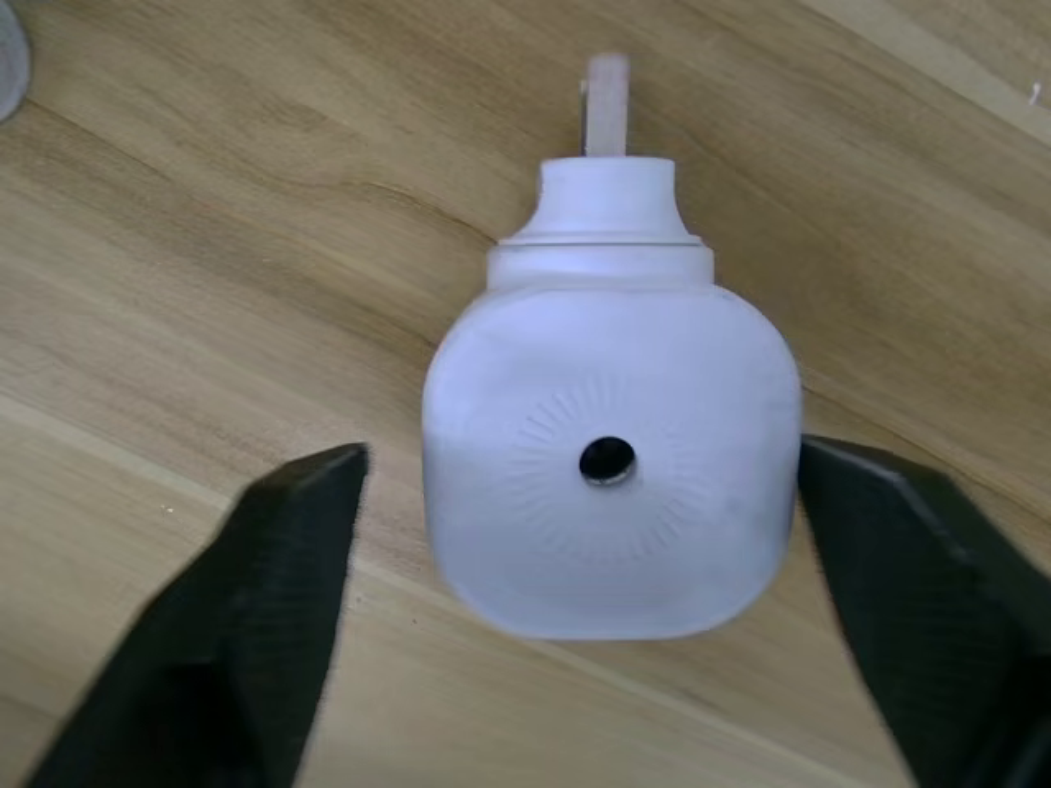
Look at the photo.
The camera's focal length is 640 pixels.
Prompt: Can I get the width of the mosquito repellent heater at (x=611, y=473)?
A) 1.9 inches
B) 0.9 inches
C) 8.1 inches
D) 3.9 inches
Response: A) 1.9 inches

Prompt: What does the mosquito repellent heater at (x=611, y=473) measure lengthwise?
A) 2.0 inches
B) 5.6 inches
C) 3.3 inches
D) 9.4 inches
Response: C) 3.3 inches

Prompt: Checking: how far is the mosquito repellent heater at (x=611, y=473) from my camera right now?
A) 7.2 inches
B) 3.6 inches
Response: B) 3.6 inches

